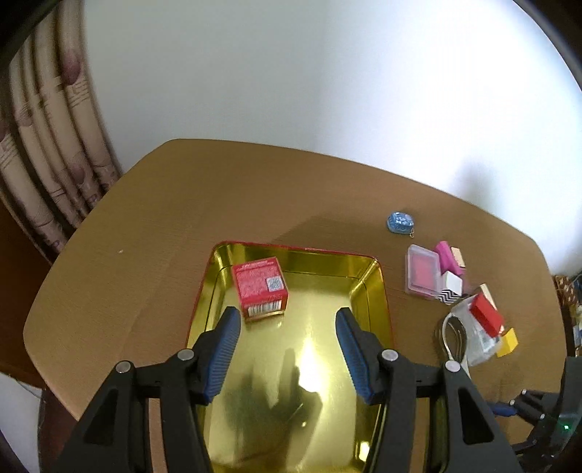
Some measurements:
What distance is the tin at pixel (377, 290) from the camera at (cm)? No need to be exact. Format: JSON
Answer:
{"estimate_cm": 24}
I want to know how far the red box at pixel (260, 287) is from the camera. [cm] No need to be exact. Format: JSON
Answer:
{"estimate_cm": 22}
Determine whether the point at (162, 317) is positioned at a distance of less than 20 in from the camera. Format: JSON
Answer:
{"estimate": true}
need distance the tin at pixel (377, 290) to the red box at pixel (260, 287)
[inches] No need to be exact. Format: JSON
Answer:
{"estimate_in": 5}
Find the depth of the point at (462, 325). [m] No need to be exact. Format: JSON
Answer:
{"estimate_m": 0.22}
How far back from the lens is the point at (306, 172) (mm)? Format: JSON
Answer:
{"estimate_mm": 428}
